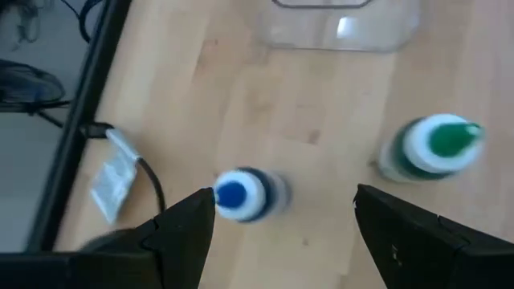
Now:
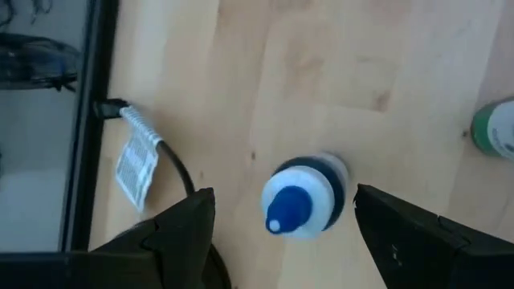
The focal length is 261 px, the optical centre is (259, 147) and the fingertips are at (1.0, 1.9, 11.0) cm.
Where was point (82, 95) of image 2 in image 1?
[72, 116]
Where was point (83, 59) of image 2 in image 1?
[79, 86]
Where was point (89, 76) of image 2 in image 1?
[81, 101]
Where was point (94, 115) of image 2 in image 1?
[80, 134]
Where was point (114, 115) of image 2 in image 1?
[99, 135]
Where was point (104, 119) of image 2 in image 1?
[88, 138]
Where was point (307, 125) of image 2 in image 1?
[259, 152]
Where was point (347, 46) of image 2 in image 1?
[291, 94]
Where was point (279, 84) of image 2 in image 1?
[240, 119]
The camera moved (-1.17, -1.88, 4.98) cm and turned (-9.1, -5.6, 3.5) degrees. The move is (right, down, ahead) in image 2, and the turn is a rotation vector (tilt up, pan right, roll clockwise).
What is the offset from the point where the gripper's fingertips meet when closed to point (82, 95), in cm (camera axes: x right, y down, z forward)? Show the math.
Same point in image 1: (72, 116)
Lens distortion: small
Corrected for the turn = (72, 116) rotated by (9.1, 5.6, -3.5) degrees = (101, 87)
Shift in x = 101 - 82 = 19 px
Pixels from centre = 101 - 259 = -158 px
Depth = (focal length · move right - pixels from centre · move ahead) / shift = (261 · (-1.17) - (-158) · 4.98) / 19 = (-305.37 - (-786.84)) / 19 = 481.47 / 19 = 25.3 cm
Right of the camera ≈ -17.3 cm
Down from the camera ≈ -5.2 cm
Offset = (right, down, depth) - fingertips = (-17.3, -5.2, 25.3) - (1.0, 1.9, 11.0) = (-18.3, -7.1, 14.3) cm
Between the fingers? no
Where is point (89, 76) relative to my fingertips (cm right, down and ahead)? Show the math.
Same point in image 1: (81, 101)
Lens distortion: small
Corrected for the turn = (81, 101) rotated by (9.1, 5.6, -3.5) degrees = (107, 71)
Shift in x = 107 - 89 = 18 px
Pixels from centre = 107 - 259 = -152 px
Depth = (focal length · move right - pixels from centre · move ahead) / shift = (261 · (-1.17) - (-152) · 4.98) / 18 = (-305.37 - (-756.96)) / 18 = 451.59 / 18 = 25.1 cm
Right of the camera ≈ -16.5 cm
Down from the camera ≈ -6.9 cm
Offset = (right, down, depth) - fingertips = (-16.5, -6.9, 25.1) - (1.0, 1.9, 11.0) = (-17.5, -8.8, 14.1) cm
Between the fingers? no
